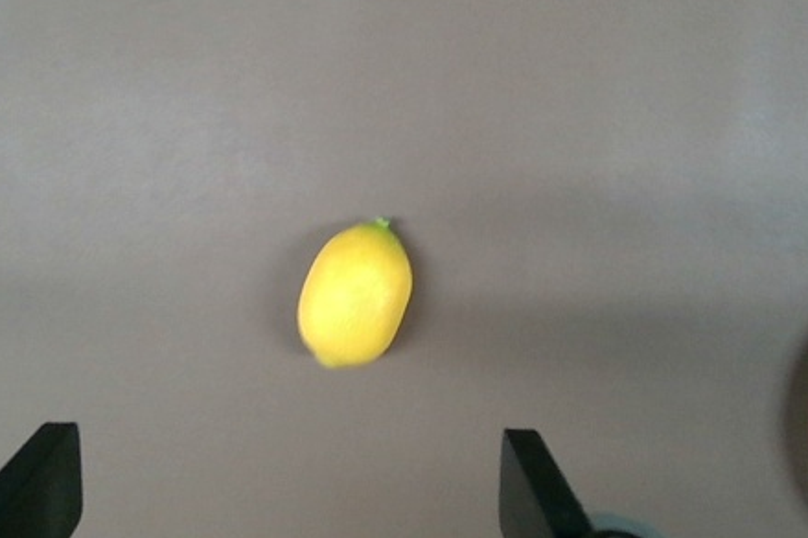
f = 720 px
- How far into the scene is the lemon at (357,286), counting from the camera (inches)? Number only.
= 16.2
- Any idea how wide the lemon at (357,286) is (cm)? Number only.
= 6.2
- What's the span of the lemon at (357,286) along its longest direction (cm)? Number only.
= 9.3
